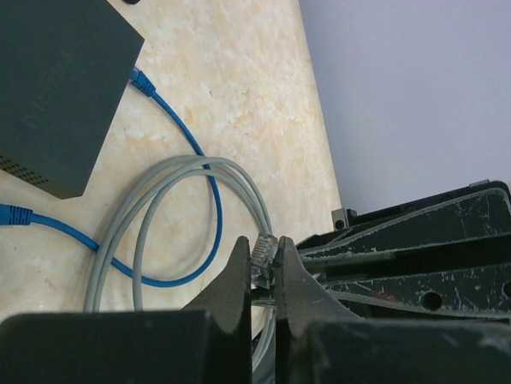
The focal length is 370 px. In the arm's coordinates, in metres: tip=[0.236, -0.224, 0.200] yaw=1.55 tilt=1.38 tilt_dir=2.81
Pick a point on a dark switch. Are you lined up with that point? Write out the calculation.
Dark switch: at (26, 77)
Spot straight below the gripper: (25, 275)
Error right in the image ≈ -0.038 m
Error up in the image ≈ 0.119 m
Image right, in the arm's axes = (cos(yaw), sin(yaw)) = (cos(1.55), sin(1.55)) = (0.021, 1.000)
Image up, in the arm's axes = (-sin(yaw), cos(yaw)) = (-1.000, 0.021)
Move = error right · image right + error up · image up = -0.038 · (0.021, 1.000) + 0.119 · (-1.000, 0.021) = (-0.120, -0.036) m
New position = tip + move = (0.236, -0.224) + (-0.120, -0.036) = (0.116, -0.260) m
Length of the move = √((-0.120)² + (-0.036)²) = 0.125 m
Lined up (within 0.02 m)? 0.125 ≥ 0.02, so no
